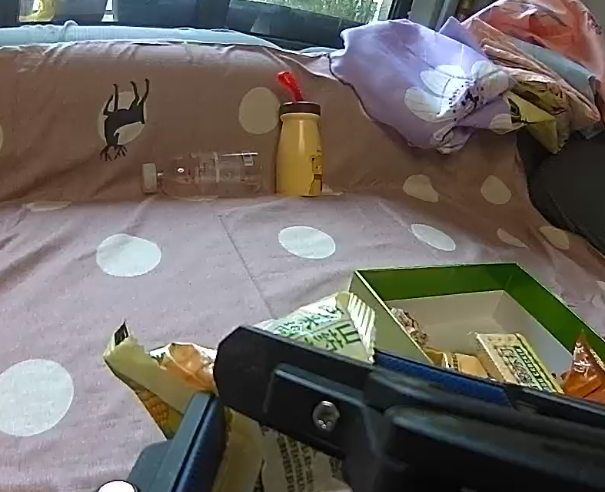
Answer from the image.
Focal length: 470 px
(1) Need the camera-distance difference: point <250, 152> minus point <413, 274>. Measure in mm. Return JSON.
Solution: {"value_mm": 260}
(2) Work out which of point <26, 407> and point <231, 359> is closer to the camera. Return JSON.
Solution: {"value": "point <231, 359>"}
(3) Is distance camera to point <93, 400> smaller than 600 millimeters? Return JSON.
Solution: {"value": true}
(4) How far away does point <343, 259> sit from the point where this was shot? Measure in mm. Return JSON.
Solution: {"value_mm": 532}
